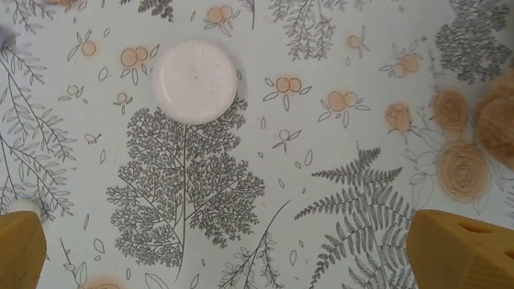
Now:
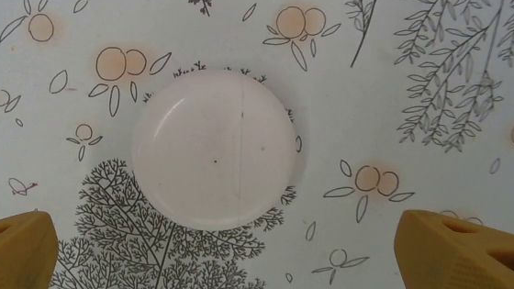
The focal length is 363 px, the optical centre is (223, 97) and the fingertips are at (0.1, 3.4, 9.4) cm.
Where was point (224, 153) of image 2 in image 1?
[199, 72]
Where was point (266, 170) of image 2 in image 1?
[223, 78]
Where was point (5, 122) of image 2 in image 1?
[78, 103]
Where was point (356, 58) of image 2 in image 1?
[254, 24]
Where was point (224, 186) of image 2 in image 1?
[204, 92]
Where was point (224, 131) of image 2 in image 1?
[195, 62]
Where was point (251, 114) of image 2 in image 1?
[206, 51]
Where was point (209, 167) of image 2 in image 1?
[194, 83]
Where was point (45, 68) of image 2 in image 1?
[94, 68]
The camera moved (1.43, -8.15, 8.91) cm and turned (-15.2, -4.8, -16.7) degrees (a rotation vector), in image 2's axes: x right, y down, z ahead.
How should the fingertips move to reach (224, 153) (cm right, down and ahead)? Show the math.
Match in image 1: (199, 72)
Lens distortion: small
Without the rotation = (199, 72) rotated by (15.2, 4.8, 16.7) degrees = (252, -29)
Parallax in y = -29 - 153 = -182 px
Pixels from centre = -29 - 97 = -126 px
Depth = (focal length * move down - pixels from centre * move ahead) / parallax = (363 * (-8.15) - (-126) * 8.91) / (-182) = (-2958.45 - (-1122.66)) / (-182) = -1835.79 / (-182) = 10.1 cm
Right of the camera = (x - centre x) * depth / focal length = (224 - 223) * 10.1 / 363 = 0.0 cm
Down from the camera = (y - centre y) * depth / focal length = (153 - 97) * 10.1 / 363 = 1.6 cm
From the fingertips = (right, down, depth) - fingertips = (0.0, 1.6, 10.1) - (0.1, 3.4, 9.4) = (-0.1, -1.8, 0.7) cm
Between the fingers? maybe
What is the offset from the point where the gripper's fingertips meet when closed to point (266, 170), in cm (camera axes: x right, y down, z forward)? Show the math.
Match in image 1: (223, 78)
Lens distortion: small
Without the rotation = (223, 78) rotated by (15.2, 4.8, 16.7) degrees = (274, -16)
Parallax in y = -16 - 170 = -186 px
Pixels from centre = -16 - 97 = -113 px
Depth = (focal length * move down - pixels from centre * move ahead) / parallax = (363 * (-8.15) - (-113) * 8.91) / (-186) = (-2958.45 - (-1006.83)) / (-186) = -1951.62 / (-186) = 10.5 cm
Right of the camera = (x - centre x) * depth / focal length = (266 - 223) * 10.5 / 363 = 1.2 cm
Down from the camera = (y - centre y) * depth / focal length = (170 - 97) * 10.5 / 363 = 2.1 cm
From the fingertips = (right, down, depth) - fingertips = (1.2, 2.1, 10.5) - (0.1, 3.4, 9.4) = (1.1, -1.3, 1.1) cm
Between the fingers? no
